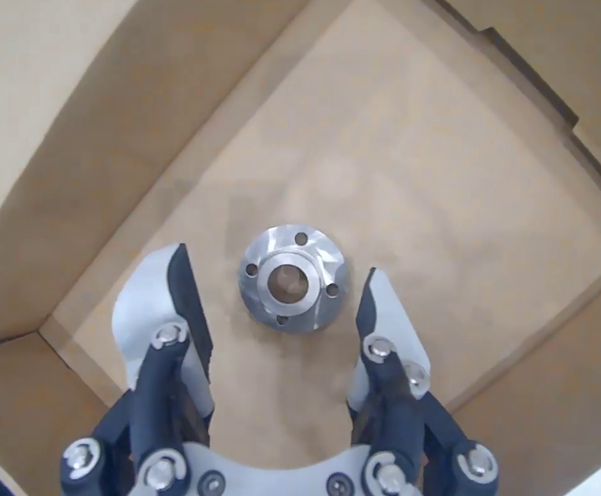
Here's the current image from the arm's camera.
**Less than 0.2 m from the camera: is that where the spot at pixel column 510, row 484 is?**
Yes

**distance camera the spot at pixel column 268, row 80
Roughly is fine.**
0.15 m

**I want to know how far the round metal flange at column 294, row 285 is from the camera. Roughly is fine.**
0.15 m

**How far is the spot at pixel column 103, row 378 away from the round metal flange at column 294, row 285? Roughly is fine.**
0.12 m

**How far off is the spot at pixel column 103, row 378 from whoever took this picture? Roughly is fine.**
0.16 m

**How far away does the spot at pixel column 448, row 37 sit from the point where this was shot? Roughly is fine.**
0.15 m

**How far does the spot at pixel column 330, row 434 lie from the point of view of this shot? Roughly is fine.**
0.16 m

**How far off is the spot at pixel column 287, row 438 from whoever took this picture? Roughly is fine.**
0.16 m

